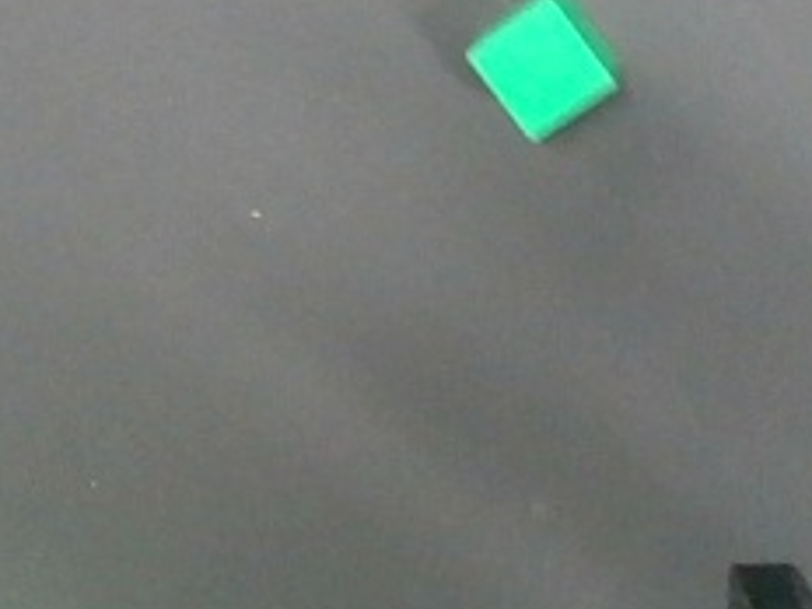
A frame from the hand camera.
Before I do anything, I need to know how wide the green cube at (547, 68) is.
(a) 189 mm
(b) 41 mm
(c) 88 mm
b

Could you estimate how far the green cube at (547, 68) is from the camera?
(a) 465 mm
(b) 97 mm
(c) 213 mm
a

